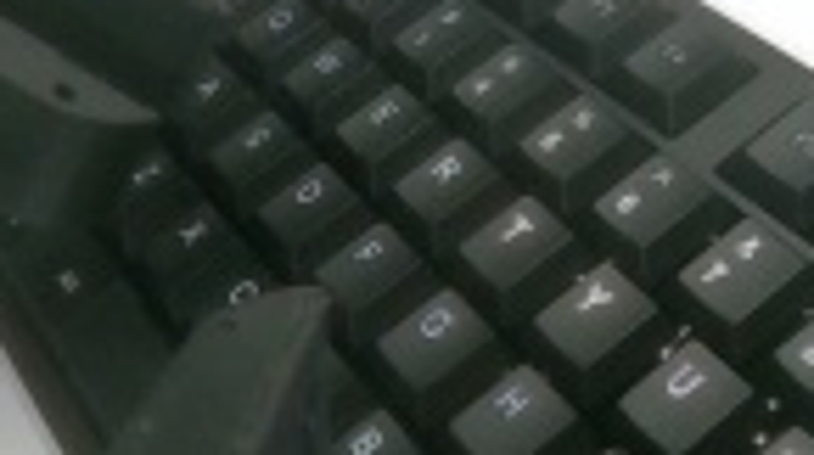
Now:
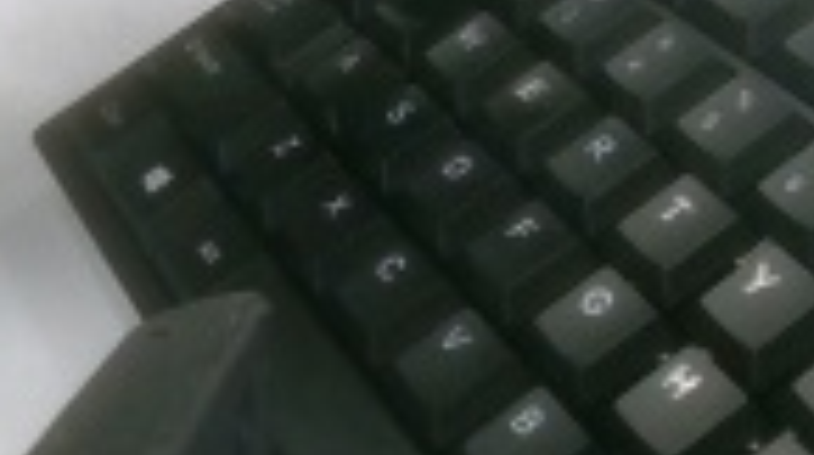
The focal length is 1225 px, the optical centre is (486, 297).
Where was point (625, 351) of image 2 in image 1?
[464, 371]
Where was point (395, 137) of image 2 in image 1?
[251, 163]
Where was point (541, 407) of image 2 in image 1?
[381, 429]
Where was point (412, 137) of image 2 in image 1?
[267, 163]
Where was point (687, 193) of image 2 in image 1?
[527, 213]
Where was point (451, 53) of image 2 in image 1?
[309, 77]
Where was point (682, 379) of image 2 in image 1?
[515, 398]
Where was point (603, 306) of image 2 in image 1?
[442, 327]
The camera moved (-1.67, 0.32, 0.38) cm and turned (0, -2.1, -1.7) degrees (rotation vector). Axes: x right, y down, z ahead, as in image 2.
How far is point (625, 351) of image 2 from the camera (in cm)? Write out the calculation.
Match in image 1: (464, 371)
Lens distortion: small
With the camera's turn undone = (464, 371) rotated by (0, 2.1, 1.7) degrees = (507, 371)
Disparity in x = 507 − 625 = -118 px
Pixels from centre = 507 − 486 = 21 px
Depth = (focal length × move right − pixels from centre × move ahead) ÷ disparity = (1225 × (-1.67) − 21 × 0.38) ÷ (-118) = (-2045.75 − 7.98) ÷ (-118) = -2053.73 ÷ (-118) = 17.4 cm
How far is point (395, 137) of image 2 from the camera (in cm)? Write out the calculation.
Match in image 1: (251, 163)
Lens distortion: small
With the camera's turn undone = (251, 163) rotated by (0, 2.1, 1.7) degrees = (301, 158)
Disparity in x = 301 − 395 = -94 px
Pixels from centre = 301 − 486 = -185 px
Depth = (focal length × move right − pixels from centre × move ahead) ÷ disparity = (1225 × (-1.67) − (-185) × 0.38) ÷ (-94) = (-2045.75 − (-70.3)) ÷ (-94) = -1975.45 ÷ (-94) = 21.0 cm
